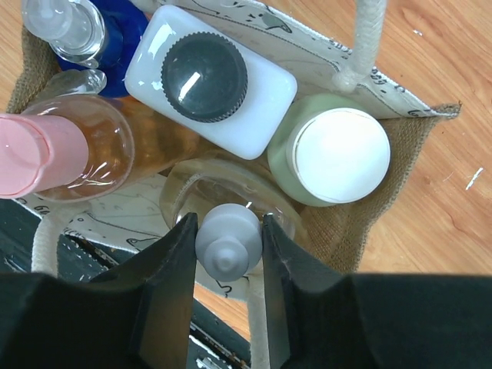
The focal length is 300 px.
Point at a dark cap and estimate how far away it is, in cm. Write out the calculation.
Location: (204, 67)
Edges: (204, 32), (204, 121)
Size in pixels = 121 − 32 = 89 px
Physical size ≈ 3.5 cm
Distance = focal length × physical size / size in pixels = 300 × 3.5 / 89 = 11.8 cm
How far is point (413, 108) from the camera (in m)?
0.146
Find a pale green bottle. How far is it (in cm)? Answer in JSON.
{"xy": [328, 149], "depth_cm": 14.4}
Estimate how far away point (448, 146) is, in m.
0.297
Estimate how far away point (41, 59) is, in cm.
15.0
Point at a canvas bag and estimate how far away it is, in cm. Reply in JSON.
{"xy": [124, 219], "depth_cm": 18.0}
